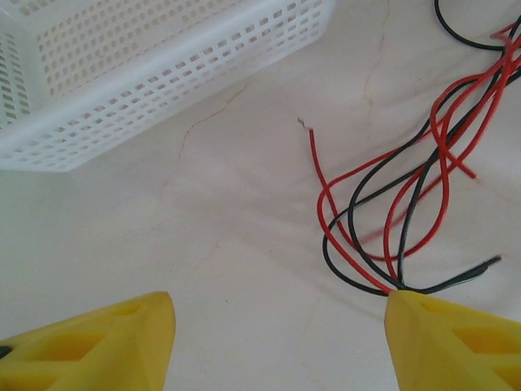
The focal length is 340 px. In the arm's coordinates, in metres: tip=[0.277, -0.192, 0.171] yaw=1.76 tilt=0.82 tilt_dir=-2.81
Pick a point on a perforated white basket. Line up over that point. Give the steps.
Perforated white basket: at (103, 54)
Going straight down, the gripper lands at: (314, 308)
Gap right in the image: about -0.195 m
Gap up in the image: about 0.240 m
Image right, in the arm's axes = (cos(yaw), sin(yaw)) = (cos(1.76), sin(1.76)) = (-0.188, 0.982)
Image up, in the arm's axes = (-sin(yaw), cos(yaw)) = (-0.982, -0.188)
Move = gap right * image right + gap up * image up = -0.195 * (-0.188, 0.982) + 0.240 * (-0.982, -0.188) = (-0.199, -0.237) m
New position = tip + move = (0.277, -0.192) + (-0.199, -0.237) = (0.078, -0.429) m
Length of the move = sqrt((-0.199)^2 + (-0.237)^2) = 0.309 m
Already lined up (within 0.02 m)? 0.309 >= 0.02, so no
